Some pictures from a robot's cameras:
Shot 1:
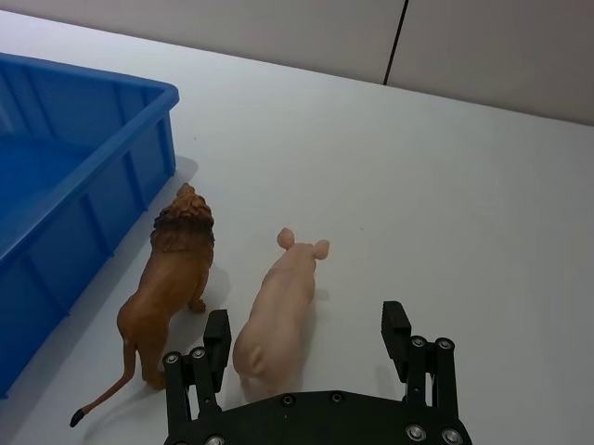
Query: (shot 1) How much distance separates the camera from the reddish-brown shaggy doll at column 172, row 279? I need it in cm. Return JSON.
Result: {"estimate_cm": 17.8}
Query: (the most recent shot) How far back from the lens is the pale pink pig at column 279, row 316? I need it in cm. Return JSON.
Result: {"estimate_cm": 17.6}
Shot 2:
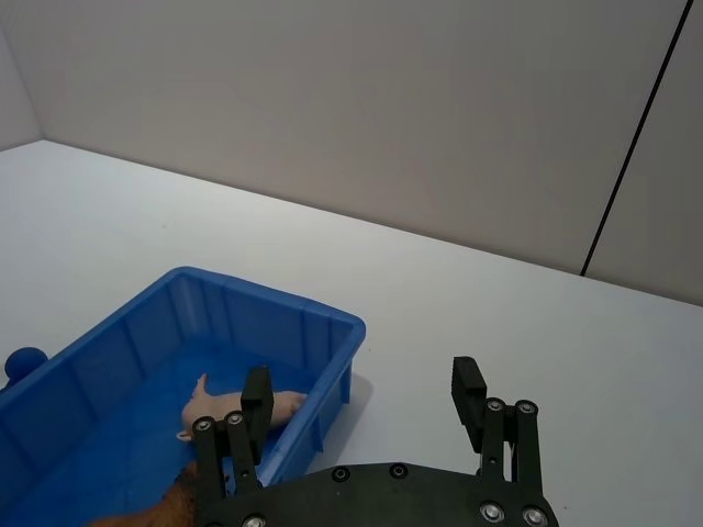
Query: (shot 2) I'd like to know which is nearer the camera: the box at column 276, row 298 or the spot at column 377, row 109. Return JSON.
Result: {"estimate": "box at column 276, row 298"}
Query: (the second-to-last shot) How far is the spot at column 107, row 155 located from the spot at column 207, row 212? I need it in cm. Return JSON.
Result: {"estimate_cm": 7.3}
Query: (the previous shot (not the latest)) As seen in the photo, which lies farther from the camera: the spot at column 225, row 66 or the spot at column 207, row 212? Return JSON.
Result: {"estimate": "spot at column 225, row 66"}
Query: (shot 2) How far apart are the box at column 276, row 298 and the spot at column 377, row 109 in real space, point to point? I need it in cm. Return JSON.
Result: {"estimate_cm": 28.1}
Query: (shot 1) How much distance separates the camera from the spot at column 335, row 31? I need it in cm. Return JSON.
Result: {"estimate_cm": 46.7}
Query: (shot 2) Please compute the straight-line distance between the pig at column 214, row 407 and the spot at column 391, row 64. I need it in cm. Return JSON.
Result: {"estimate_cm": 39.0}
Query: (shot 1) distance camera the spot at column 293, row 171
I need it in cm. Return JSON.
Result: {"estimate_cm": 33.7}
